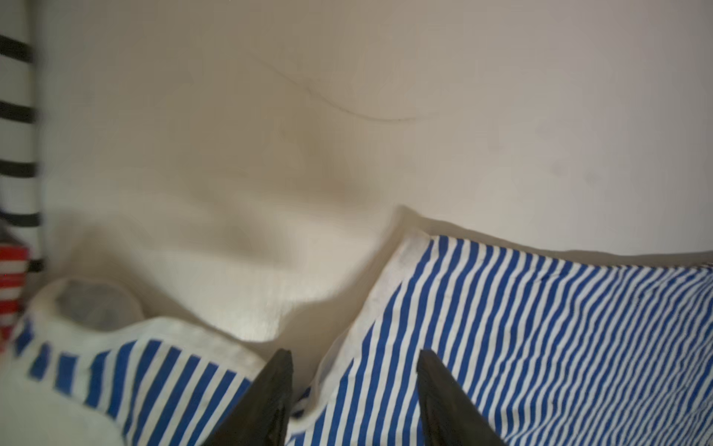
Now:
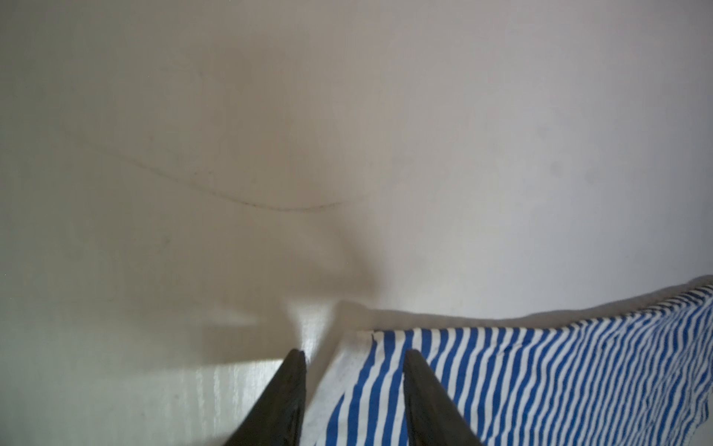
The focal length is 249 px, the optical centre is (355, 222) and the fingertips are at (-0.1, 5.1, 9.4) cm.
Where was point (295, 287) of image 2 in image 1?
[370, 187]
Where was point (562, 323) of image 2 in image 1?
[601, 263]
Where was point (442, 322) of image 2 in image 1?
[489, 240]
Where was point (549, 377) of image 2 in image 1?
[582, 314]
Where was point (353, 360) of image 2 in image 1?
[414, 250]
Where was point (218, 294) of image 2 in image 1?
[315, 183]
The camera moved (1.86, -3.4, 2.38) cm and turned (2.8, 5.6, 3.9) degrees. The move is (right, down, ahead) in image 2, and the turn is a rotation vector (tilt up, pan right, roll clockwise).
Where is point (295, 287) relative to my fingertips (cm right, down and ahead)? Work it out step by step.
Match in image 1: (370, 187)
Lens distortion: small, but non-square pixels can throw off triangulation
Depth ≈ 9.7 cm
Right of the camera = (x - centre x) * depth / focal length = (295 - 355) * 9.7 / 249 = -2.3 cm
Down from the camera = (y - centre y) * depth / focal length = (287 - 222) * 9.7 / 249 = 2.5 cm
From the fingertips = (right, down, depth) - fingertips = (-2.3, 2.5, 9.7) - (-0.1, 5.1, 9.4) = (-2.2, -2.6, 0.3) cm
If I closed now, would that point be between the fingertips? no
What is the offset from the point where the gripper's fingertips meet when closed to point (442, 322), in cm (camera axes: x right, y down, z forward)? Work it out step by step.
Match in image 1: (489, 240)
Lens distortion: small
Without the rotation = (489, 240) rotated by (-2.8, -5.6, -3.9) degrees = (461, 243)
Disparity in y = 243 - 322 = -79 px
Pixels from centre = 243 - 222 = 21 px
Depth = (focal length * move down - pixels from centre * move ahead) / disparity = (249 * (-3.4) - 21 * 2.38) / (-79) = (-846.6 - 49.98) / (-79) = -896.58 / (-79) = 11.3 cm
Right of the camera ≈ 4.0 cm
Down from the camera ≈ 4.3 cm
From the fingertips = (right, down, depth) - fingertips = (4.0, 4.3, 11.3) - (-0.1, 5.1, 9.4) = (4.1, -0.8, 1.9) cm
If I closed now, would that point be between the fingertips? no
